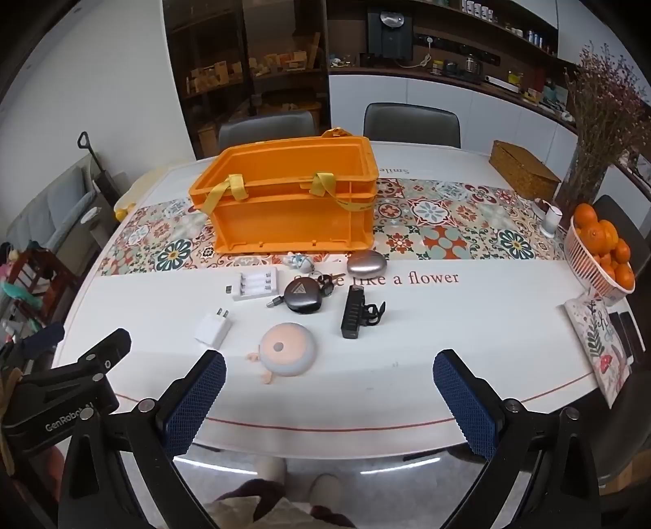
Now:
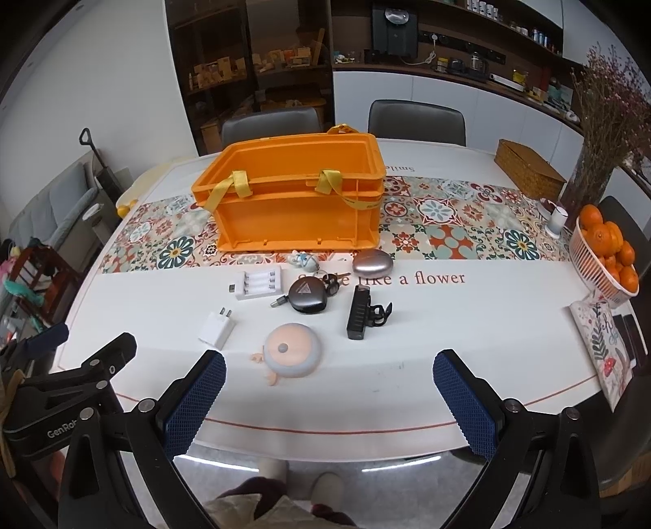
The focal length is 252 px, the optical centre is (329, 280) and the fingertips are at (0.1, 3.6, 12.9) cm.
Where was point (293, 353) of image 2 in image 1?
[289, 352]
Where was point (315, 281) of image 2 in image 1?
[310, 281]
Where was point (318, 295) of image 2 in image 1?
[313, 295]
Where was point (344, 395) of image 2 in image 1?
[338, 393]
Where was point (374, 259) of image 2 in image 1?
[368, 260]
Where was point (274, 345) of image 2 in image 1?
[270, 344]
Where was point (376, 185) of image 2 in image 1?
[369, 187]
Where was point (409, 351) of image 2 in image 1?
[403, 350]
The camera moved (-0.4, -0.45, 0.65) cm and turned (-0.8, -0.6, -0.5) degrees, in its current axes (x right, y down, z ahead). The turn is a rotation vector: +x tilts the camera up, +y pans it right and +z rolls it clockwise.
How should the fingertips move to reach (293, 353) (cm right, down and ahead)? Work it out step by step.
Same point in image 1: (289, 352)
Lens distortion: small
Without the rotation = (289, 352) rotated by (0.8, 0.6, 0.5) degrees = (291, 348)
Shift in y = 348 - 353 = -5 px, too small to triangulate
Depth by eye: about 28.4 cm
Right of the camera: about -4.2 cm
Down from the camera: about 8.5 cm
From the fingertips = (right, down, depth) - fingertips = (-4.2, 8.5, 28.4) - (0.1, 3.6, 12.9) = (-4.3, 4.9, 15.5) cm
If I closed now, would that point be between the fingertips? no
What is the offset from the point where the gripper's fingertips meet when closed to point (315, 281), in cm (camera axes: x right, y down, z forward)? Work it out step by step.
Same point in image 1: (310, 281)
Lens distortion: small
Without the rotation = (310, 281) rotated by (0.8, 0.6, 0.5) degrees = (313, 277)
Shift in y = 277 - 281 = -4 px, too small to triangulate
Depth by eye: about 35.2 cm
Right of the camera = (x - centre x) * depth / focal length = (315 - 329) * 35.2 / 252 = -2.0 cm
Down from the camera = (y - centre y) * depth / focal length = (281 - 280) * 35.2 / 252 = 0.1 cm
From the fingertips = (right, down, depth) - fingertips = (-2.0, 0.1, 35.2) - (0.1, 3.6, 12.9) = (-2.1, -3.5, 22.3) cm
If I closed now, would that point be between the fingertips? no
